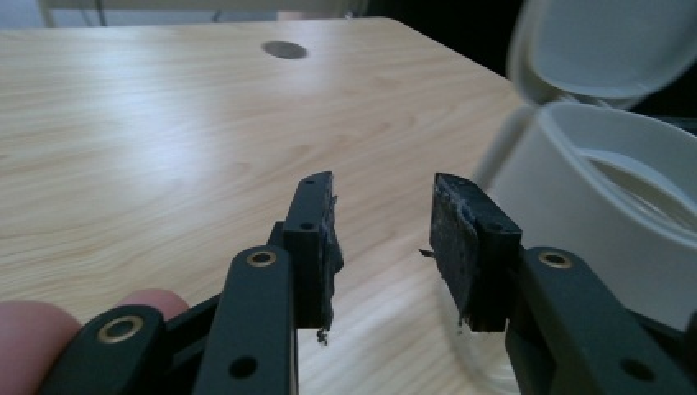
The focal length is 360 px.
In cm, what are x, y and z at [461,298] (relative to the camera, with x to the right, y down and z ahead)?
(2.7, 2.4, 8.6)

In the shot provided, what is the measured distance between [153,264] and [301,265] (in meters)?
0.122

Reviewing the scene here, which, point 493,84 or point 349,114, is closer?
point 349,114

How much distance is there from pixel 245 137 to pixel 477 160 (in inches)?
7.37

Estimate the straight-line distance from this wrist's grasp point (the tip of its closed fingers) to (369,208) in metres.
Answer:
0.116

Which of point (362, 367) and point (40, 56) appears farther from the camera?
point (40, 56)

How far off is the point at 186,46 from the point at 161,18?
3.736ft

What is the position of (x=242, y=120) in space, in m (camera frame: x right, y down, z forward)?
(-0.081, -0.058, 0.271)

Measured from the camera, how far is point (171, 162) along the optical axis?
221 millimetres

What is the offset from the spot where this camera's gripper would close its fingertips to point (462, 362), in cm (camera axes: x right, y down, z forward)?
(4.2, 7.4, 5.1)

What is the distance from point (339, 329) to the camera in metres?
0.162

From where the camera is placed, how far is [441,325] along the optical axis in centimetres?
17.5

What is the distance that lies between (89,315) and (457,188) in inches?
6.00

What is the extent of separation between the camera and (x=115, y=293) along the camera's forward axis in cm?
15.3

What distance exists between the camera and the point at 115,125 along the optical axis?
23.6 centimetres

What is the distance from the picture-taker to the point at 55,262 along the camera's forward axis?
6.23 inches

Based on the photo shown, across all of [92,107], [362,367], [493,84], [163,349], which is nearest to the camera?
[163,349]

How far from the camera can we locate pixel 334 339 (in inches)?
6.24

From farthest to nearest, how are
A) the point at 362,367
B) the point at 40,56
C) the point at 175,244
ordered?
1. the point at 40,56
2. the point at 175,244
3. the point at 362,367

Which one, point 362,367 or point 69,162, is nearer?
point 362,367

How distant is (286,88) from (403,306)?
0.750ft

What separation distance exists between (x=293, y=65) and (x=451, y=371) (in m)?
0.315

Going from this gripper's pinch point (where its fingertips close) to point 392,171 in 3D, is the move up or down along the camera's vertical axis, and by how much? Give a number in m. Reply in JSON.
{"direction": "up", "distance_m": 0.021}

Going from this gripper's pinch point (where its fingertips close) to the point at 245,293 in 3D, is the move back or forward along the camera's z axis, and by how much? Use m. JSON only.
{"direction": "back", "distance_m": 0.048}

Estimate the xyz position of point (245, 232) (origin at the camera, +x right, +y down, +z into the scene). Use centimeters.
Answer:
(-5.6, 1.9, 19.3)

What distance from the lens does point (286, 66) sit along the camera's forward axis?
1.182 ft

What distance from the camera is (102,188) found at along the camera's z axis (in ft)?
0.639
